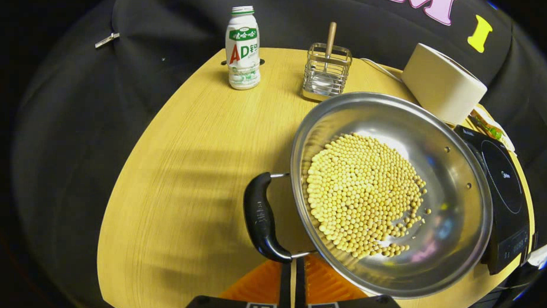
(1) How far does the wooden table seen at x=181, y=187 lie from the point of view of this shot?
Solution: Looks like 22.2 cm.
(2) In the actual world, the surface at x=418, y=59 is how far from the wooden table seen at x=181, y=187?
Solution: About 62.6 cm, straight-line.
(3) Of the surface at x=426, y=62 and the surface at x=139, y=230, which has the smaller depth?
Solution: The surface at x=139, y=230.
